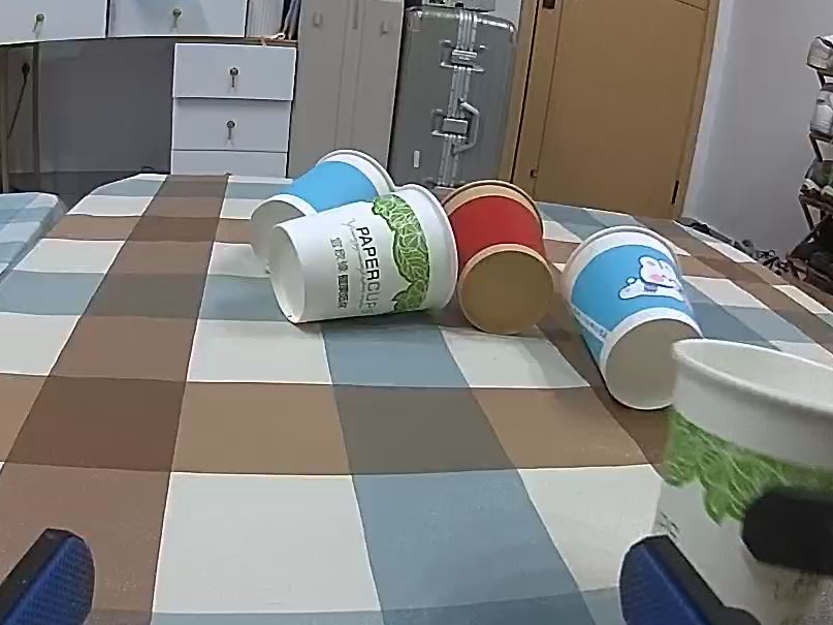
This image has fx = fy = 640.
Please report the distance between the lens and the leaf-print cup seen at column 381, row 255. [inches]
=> around 14.1in
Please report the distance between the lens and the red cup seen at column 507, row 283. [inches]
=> around 14.9in
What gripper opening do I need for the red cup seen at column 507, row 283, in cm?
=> around 5.4cm
